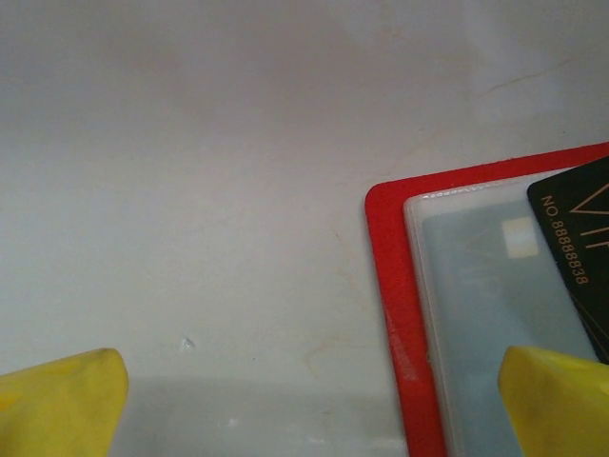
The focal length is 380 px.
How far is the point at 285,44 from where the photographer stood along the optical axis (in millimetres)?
123

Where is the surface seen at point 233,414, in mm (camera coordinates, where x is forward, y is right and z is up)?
(120, -23, -60)

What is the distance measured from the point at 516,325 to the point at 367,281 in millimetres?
46

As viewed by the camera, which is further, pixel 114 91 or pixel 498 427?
pixel 114 91

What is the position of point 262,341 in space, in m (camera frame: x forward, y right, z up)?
(0.120, -0.014, -0.036)

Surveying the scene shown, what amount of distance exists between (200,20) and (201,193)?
0.060m

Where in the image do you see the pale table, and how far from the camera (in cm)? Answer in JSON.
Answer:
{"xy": [191, 171], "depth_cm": 12.5}

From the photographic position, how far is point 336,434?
0.115 m

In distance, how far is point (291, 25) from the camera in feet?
0.405

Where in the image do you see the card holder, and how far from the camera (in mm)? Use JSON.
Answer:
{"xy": [389, 287], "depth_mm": 114}

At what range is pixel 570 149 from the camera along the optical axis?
0.110 m

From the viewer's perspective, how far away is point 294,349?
0.118 metres

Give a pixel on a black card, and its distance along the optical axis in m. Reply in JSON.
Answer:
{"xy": [582, 229], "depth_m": 0.102}

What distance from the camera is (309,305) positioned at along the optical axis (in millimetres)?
118

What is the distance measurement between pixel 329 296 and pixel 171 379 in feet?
0.194

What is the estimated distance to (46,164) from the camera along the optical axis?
0.132 meters

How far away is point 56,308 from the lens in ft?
0.421

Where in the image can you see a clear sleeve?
(476, 325)

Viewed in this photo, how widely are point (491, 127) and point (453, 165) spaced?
16mm
